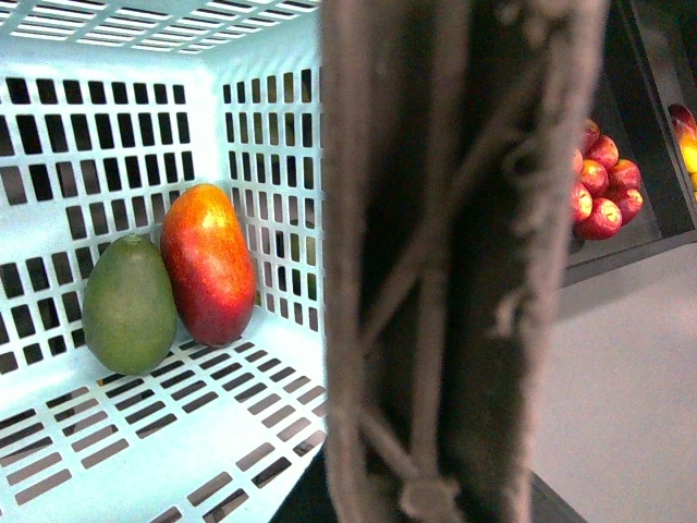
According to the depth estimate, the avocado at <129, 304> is 0.263 m from the camera.
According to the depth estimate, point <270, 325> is 0.335 m from the camera.
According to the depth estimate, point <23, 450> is 0.242 m from the camera.
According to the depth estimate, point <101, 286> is 0.260 m from the camera.
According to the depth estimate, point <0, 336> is 0.261 m from the camera.
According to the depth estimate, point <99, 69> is 0.267 m from the camera.
